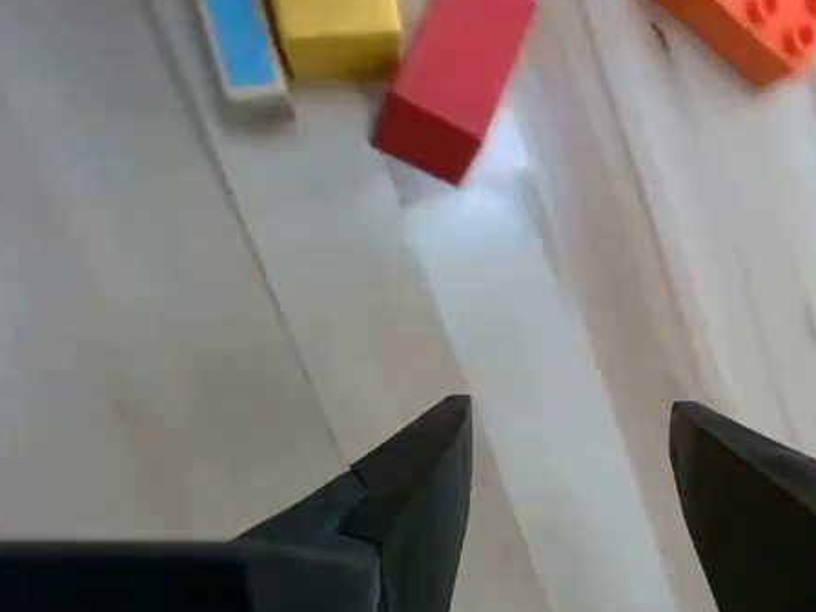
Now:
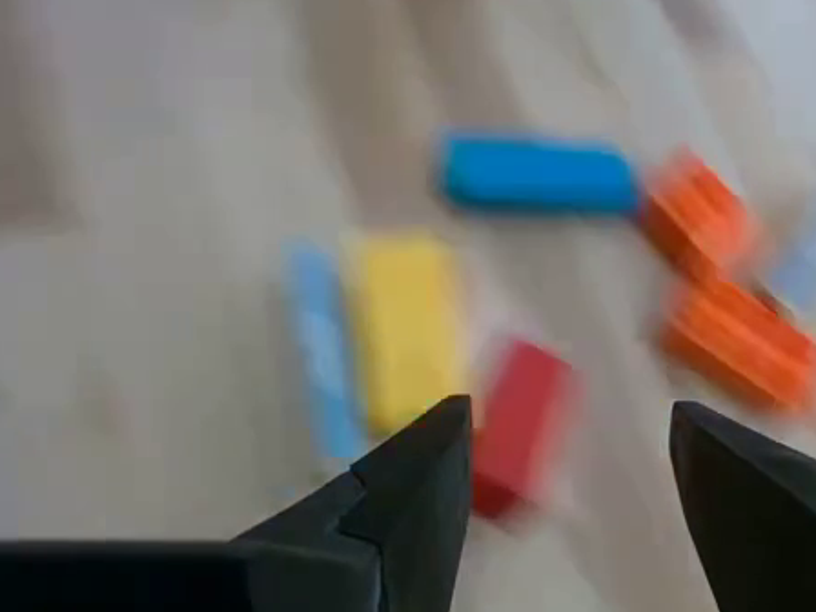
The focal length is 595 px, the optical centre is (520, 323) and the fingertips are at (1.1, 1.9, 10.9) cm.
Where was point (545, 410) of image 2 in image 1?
[511, 62]
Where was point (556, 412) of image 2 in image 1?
[519, 58]
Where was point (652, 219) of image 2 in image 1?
out of view
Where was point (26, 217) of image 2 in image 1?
out of view
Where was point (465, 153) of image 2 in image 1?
out of view
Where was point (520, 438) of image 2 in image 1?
[480, 89]
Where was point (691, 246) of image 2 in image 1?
out of view
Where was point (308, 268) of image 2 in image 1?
out of view
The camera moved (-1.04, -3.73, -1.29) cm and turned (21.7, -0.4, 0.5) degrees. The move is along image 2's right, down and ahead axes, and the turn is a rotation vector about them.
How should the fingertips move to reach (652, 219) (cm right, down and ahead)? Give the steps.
In image 1: out of view, so can't triangulate
Estimated depth ≈ 24.2 cm
Right of the camera = (x − centre x) × depth ÷ focal length = (652 − 520) × 24.2 ÷ 595 = 5.4 cm
Down from the camera = (y − centre y) × depth ÷ focal length = (219 − 323) × 24.2 ÷ 595 = -4.2 cm
From the fingertips = (right, down, depth) − fingertips = (5.4, -4.2, 24.2) − (1.1, 1.9, 10.9) = (4.3, -6.1, 13.3) cm
Between the fingers? no
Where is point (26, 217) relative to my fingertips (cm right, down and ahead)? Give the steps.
In image 1: out of view, so can't triangulate
Estimated depth ≈ 19.0 cm
Right of the camera ≈ -16.0 cm
Down from the camera ≈ -3.4 cm
From the fingertips = (right, down, depth) − fingertips = (-16.0, -3.4, 19.0) − (1.1, 1.9, 10.9) = (-17.1, -5.3, 8.1) cm
Between the fingers? no
